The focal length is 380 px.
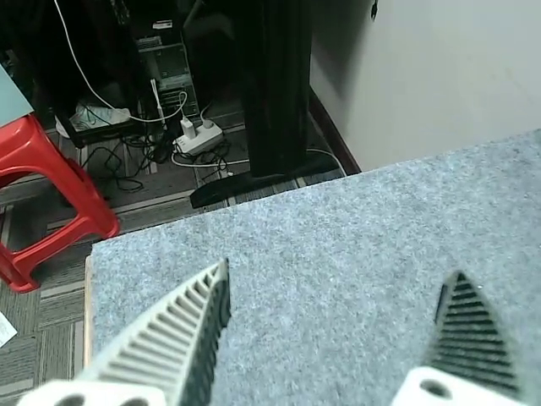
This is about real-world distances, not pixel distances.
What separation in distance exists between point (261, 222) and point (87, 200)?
82.9 cm

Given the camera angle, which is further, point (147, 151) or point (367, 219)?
point (147, 151)

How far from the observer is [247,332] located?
33.3cm

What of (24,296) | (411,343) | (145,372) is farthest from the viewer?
(24,296)

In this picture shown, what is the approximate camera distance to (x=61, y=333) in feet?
3.508

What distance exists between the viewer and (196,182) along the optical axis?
53.26 inches

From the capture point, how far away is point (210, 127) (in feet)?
4.610

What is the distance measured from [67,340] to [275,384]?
95.9 centimetres

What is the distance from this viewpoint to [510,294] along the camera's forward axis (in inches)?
13.19

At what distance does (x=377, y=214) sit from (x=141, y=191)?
109.4cm

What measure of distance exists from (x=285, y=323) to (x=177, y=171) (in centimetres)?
110.5

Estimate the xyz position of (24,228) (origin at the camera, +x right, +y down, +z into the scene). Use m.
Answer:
(-0.803, 0.097, 1.296)

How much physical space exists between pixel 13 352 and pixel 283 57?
106.6 cm

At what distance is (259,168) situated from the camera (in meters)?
1.306

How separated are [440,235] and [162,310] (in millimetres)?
328

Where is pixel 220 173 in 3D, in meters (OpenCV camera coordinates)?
(-0.158, -0.093, 1.376)

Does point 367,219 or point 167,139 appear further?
point 167,139

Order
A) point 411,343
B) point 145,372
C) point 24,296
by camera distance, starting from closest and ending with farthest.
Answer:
1. point 145,372
2. point 411,343
3. point 24,296

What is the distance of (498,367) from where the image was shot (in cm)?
7.5

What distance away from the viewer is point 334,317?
333 mm

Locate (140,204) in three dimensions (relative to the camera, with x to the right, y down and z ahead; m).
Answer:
(-0.421, 0.015, 1.311)

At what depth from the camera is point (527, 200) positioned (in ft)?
1.224
